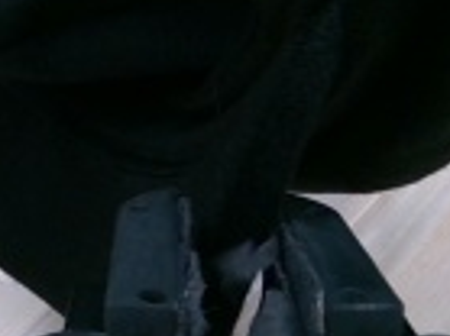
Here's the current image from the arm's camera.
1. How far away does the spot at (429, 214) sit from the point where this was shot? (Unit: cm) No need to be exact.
30 centimetres or so.
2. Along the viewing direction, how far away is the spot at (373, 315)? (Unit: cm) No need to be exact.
8 centimetres.
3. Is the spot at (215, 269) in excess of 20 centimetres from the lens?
No
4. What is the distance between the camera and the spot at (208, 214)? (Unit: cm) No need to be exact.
It's 10 centimetres away.
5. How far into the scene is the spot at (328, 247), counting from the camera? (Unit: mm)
Roughly 92 millimetres.
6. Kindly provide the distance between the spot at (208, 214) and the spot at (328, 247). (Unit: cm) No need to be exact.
~2 centimetres
